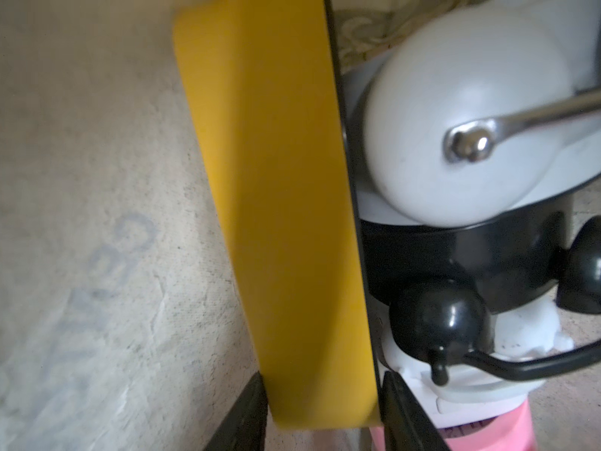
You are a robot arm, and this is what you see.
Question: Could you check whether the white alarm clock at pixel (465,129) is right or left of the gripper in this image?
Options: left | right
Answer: right

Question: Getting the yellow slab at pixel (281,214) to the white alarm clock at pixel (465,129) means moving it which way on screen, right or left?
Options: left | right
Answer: right

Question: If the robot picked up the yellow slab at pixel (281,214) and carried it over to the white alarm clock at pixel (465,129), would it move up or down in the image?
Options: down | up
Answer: up

